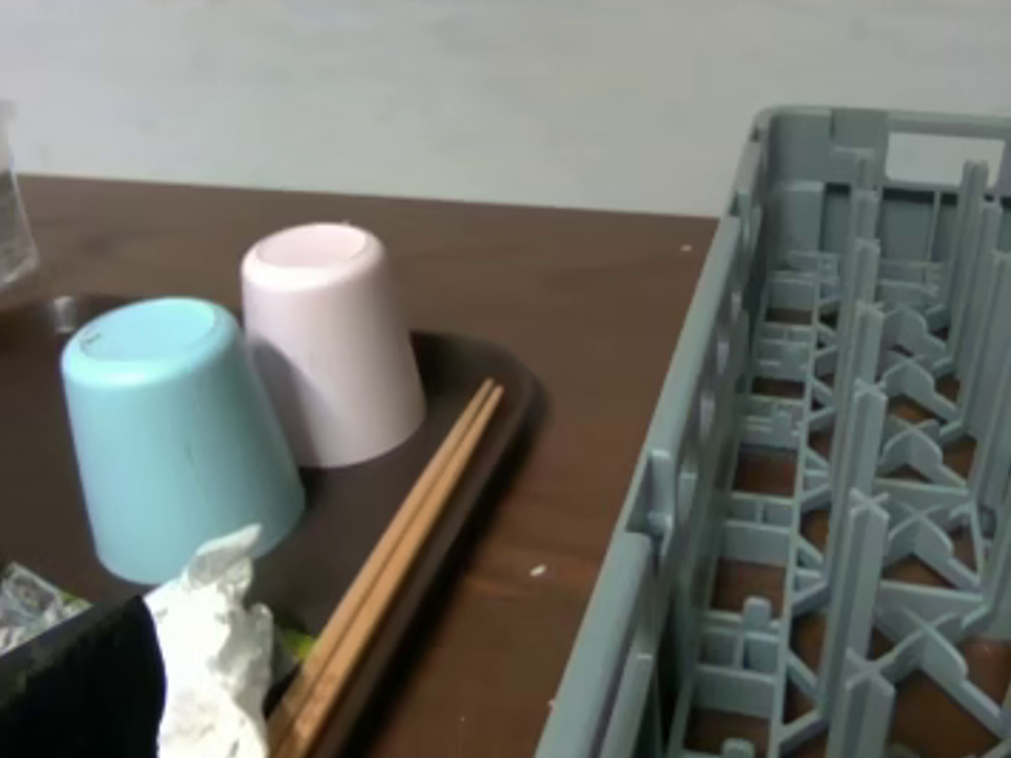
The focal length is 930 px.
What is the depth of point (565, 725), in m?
0.17
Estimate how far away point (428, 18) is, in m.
0.59
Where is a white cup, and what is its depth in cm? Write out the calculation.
Location: (320, 300)
Endpoints: (297, 226), (361, 460)
Apparent span = √((361 - 297)² + (460 - 226)²) = 243 px
Real span ≈ 10.0 cm
Depth = focal length · real span / apparent span = 930 · 10.0 / 243 = 38.3 cm
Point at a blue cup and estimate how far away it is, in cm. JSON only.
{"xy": [186, 468], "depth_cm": 31.4}
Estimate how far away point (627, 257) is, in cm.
56.7
